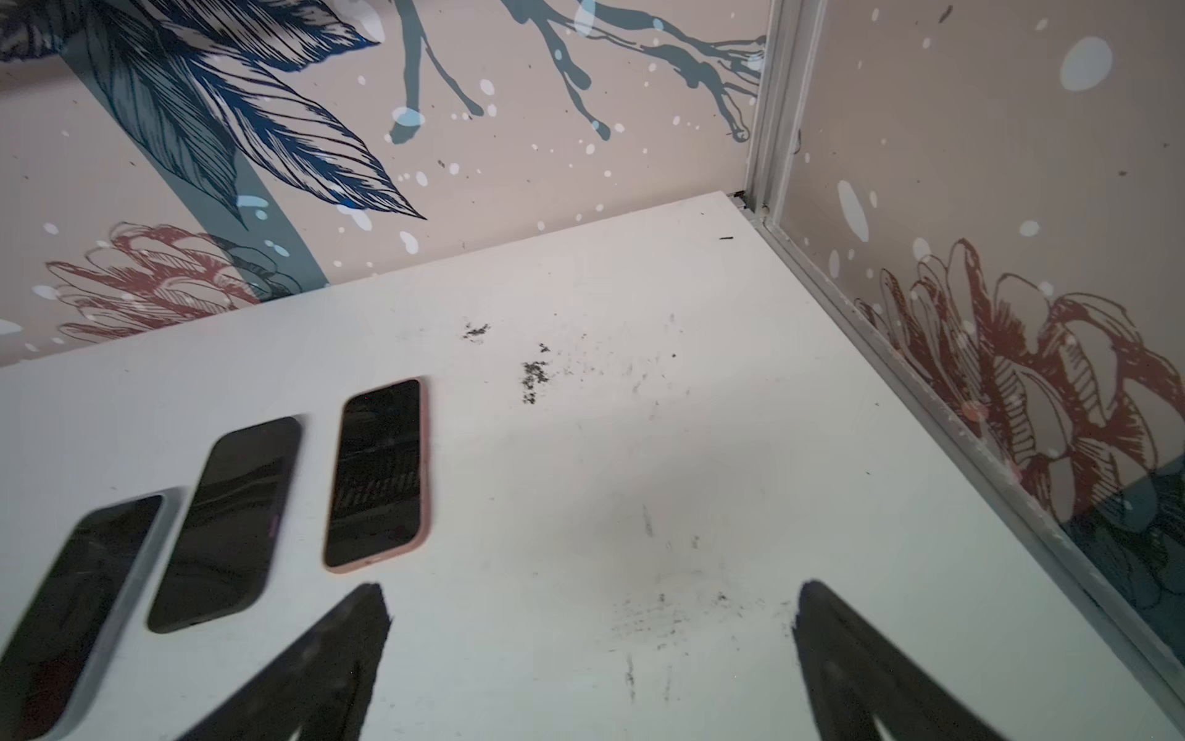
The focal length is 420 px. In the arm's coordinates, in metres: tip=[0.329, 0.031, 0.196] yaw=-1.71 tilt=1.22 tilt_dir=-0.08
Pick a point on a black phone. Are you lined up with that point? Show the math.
Black phone: pixel (96, 551)
Going straight down, the gripper lands at: (634, 703)
Error right in the picture ≈ -0.404 m
Error up in the picture ≈ 0.092 m
Picture right, in the arm's axes = (cos(yaw), sin(yaw)) = (cos(-1.71), sin(-1.71)) = (-0.139, -0.990)
Picture up, in the arm's axes = (-sin(yaw), cos(yaw)) = (0.990, -0.139)
Move = error right * picture right + error up * picture up = -0.404 * (-0.139, -0.990) + 0.092 * (0.990, -0.139) = (0.147, 0.387) m
Target = tip + move = (0.329, 0.031) + (0.147, 0.387) = (0.476, 0.418) m
Distance to move = sqrt(0.147^2 + 0.387^2) = 0.414 m
Lined up (within 0.02 m)? 0.414 >= 0.02, so no
